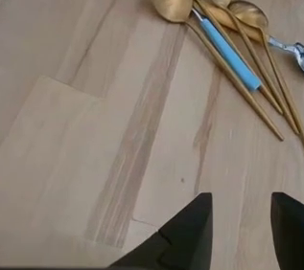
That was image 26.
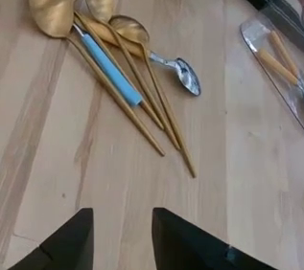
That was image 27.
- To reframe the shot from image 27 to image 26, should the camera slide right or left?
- Left.
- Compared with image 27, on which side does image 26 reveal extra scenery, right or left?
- Left.
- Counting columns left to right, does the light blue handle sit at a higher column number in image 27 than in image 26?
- No.
